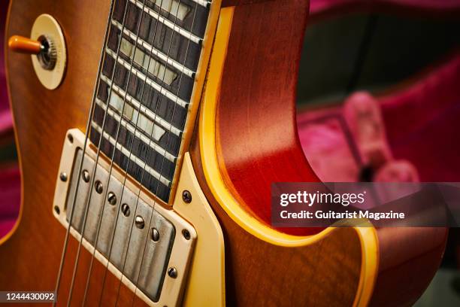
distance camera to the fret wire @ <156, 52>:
51.3 centimetres.
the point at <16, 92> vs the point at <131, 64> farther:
The point at <16, 92>.
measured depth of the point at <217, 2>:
48.6 centimetres.
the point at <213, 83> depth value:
50.2 centimetres.
